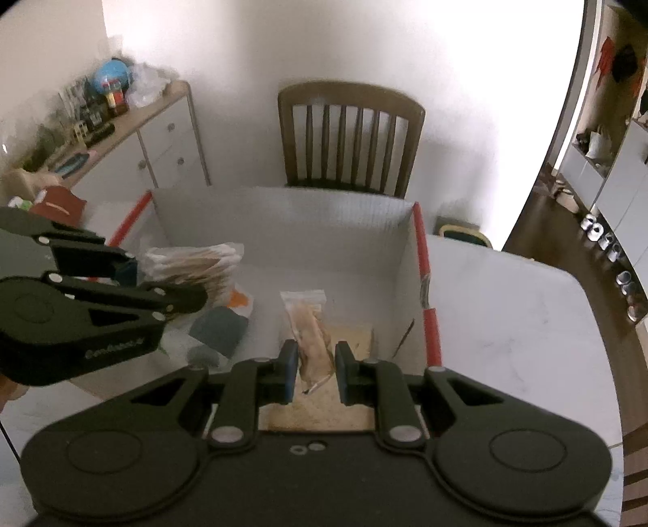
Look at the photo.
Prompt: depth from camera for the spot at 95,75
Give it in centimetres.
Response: Its depth is about 65.4 centimetres.

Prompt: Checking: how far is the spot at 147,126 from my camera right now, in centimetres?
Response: 69.5 centimetres from the camera.

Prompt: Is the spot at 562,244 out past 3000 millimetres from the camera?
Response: no

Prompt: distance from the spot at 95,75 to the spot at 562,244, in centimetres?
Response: Roughly 260.2 centimetres in a straight line.

